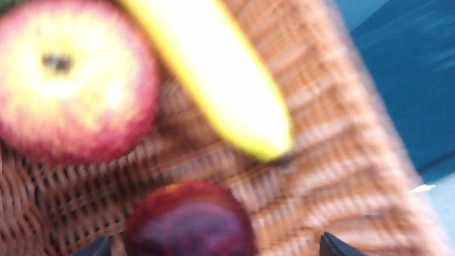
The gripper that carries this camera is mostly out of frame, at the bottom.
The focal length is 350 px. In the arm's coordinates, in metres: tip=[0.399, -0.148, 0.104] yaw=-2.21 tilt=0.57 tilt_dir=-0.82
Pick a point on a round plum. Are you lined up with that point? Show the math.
Round plum: at (190, 254)
Where the gripper would land: (218, 243)
Error right in the picture ≈ -0.011 m
Error up in the picture ≈ -0.004 m
Picture right, in the arm's axes = (cos(yaw), sin(yaw)) = (cos(-2.21), sin(-2.21)) = (-0.597, -0.803)
Picture up, in the arm's axes = (-sin(yaw), cos(yaw)) = (0.803, -0.597)
Move = error right × picture right + error up × picture up = -0.011 × (-0.597, -0.803) + (-0.004) × (0.803, -0.597) = (0.003, 0.011) m
New position = tip + move = (0.399, -0.148) + (0.003, 0.011) = (0.402, -0.137) m
Length of the move = √(0.003² + 0.011²) = 0.011 m
Lined up (within 0.02 m)? 0.011 < 0.02, so yes
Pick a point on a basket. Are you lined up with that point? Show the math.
Basket: at (333, 169)
Where the gripper would land: (218, 243)
Error right in the picture ≈ 0.062 m
Error up in the picture ≈ 0.035 m
Picture right, in the arm's axes = (cos(yaw), sin(yaw)) = (cos(-2.21), sin(-2.21)) = (-0.597, -0.803)
Picture up, in the arm's axes = (-sin(yaw), cos(yaw)) = (0.803, -0.597)
Move = error right × picture right + error up × picture up = 0.062 × (-0.597, -0.803) + 0.035 × (0.803, -0.597) = (-0.009, -0.071) m
New position = tip + move = (0.399, -0.148) + (-0.009, -0.071) = (0.390, -0.219) m
Length of the move = √((-0.009)² + (-0.071)²) = 0.072 m
Lined up (within 0.02 m)? 0.072 ≥ 0.02, so no
